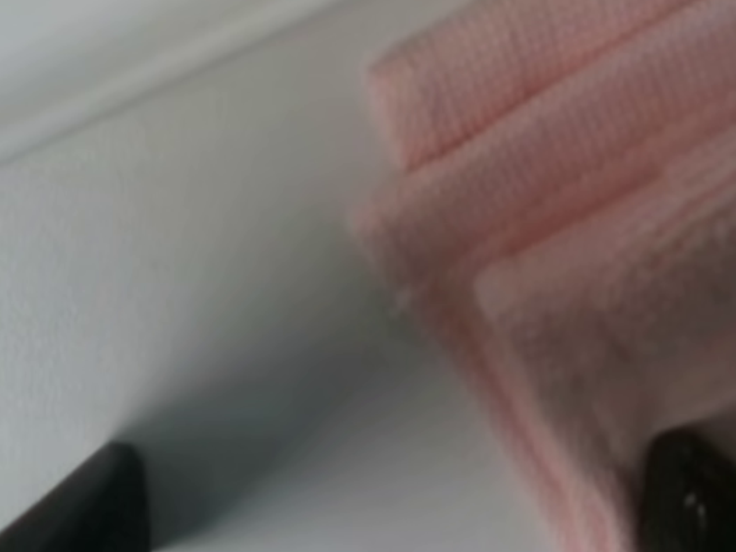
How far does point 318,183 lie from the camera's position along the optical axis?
0.10 metres

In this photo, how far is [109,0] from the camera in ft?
0.29

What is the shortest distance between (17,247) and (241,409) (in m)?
0.03

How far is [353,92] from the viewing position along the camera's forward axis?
94mm

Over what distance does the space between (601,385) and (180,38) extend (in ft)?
0.21

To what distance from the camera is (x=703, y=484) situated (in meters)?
0.09

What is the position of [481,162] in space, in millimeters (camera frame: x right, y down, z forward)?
(13, -13, 95)

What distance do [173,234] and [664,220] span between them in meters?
0.06

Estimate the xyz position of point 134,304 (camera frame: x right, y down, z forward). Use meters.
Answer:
(-0.029, 0.003, 0.104)

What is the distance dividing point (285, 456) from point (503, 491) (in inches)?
1.18

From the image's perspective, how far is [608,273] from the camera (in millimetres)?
97

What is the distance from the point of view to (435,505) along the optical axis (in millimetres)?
117

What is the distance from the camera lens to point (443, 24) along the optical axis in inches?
3.61

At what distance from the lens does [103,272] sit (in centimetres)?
10.2

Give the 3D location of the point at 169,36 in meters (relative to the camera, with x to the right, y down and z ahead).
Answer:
(-0.022, -0.026, 0.091)

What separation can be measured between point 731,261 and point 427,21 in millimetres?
43

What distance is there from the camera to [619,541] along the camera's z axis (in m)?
0.11

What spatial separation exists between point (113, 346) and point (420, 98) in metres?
0.05
